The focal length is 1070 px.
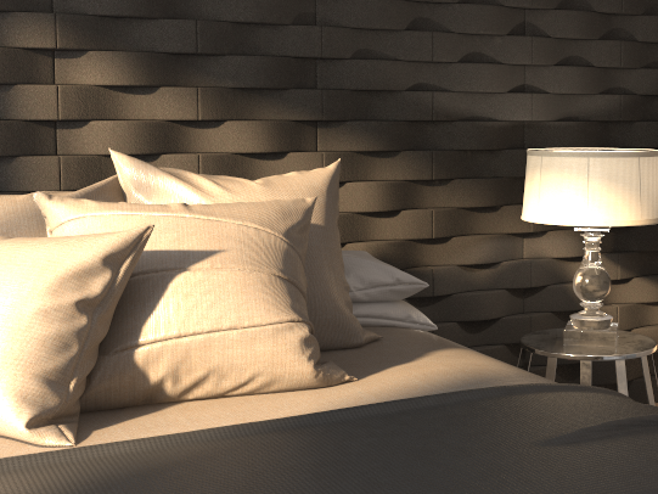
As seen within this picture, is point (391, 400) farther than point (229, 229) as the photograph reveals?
No

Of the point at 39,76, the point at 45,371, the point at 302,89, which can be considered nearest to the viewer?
the point at 45,371

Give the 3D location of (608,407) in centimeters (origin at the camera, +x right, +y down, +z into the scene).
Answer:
(57, 33, 214)

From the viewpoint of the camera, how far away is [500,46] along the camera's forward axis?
3668mm

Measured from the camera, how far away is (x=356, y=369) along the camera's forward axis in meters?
2.51

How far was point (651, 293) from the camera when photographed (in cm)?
402

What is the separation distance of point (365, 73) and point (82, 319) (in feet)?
5.33

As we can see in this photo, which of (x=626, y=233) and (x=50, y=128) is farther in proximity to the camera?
(x=626, y=233)

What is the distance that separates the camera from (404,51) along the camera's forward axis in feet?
11.5

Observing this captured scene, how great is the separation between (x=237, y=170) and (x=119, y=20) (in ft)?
1.84

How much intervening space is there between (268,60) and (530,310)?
134cm

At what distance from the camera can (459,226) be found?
3.68 metres

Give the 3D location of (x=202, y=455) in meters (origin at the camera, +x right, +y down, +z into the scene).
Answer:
(-0.21, 0.35, 1.85)

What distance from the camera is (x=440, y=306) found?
145 inches

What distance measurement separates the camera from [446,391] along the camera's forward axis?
230cm

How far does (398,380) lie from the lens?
240 centimetres

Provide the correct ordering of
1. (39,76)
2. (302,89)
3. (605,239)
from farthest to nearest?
(605,239) → (302,89) → (39,76)

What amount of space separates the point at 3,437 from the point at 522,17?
7.84 feet

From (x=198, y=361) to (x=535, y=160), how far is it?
1513 mm

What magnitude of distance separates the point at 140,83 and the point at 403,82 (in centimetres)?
87

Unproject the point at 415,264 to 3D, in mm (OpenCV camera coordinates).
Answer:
(295, 60, 3640)

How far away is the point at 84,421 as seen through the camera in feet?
7.06
